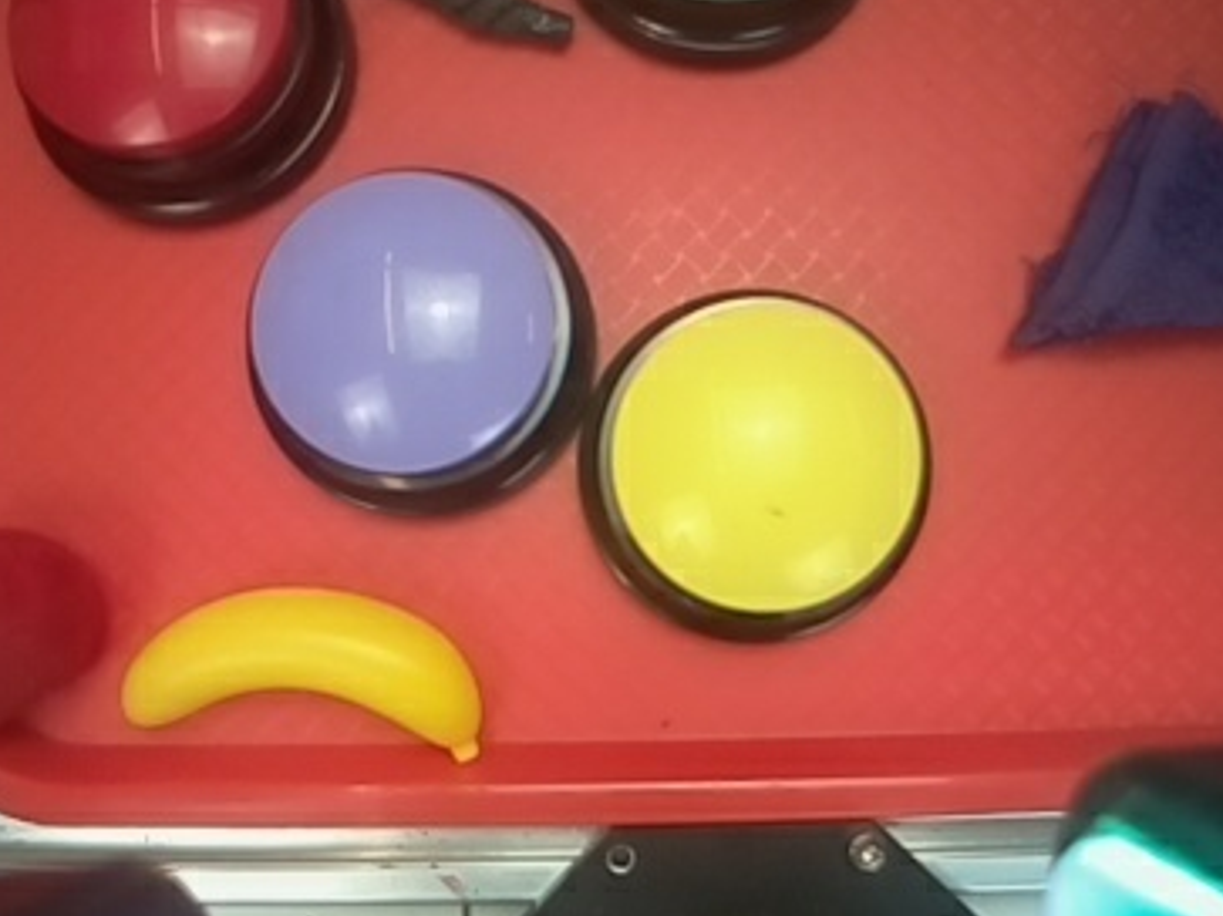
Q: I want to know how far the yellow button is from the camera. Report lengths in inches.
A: 9.8 in.
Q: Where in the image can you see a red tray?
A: (1120, 520)
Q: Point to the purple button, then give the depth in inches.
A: (412, 321), 9.9 in
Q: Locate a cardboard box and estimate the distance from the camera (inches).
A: This photo doesn't show any cardboard box.
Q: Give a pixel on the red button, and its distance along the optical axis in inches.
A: (160, 8), 9.9 in
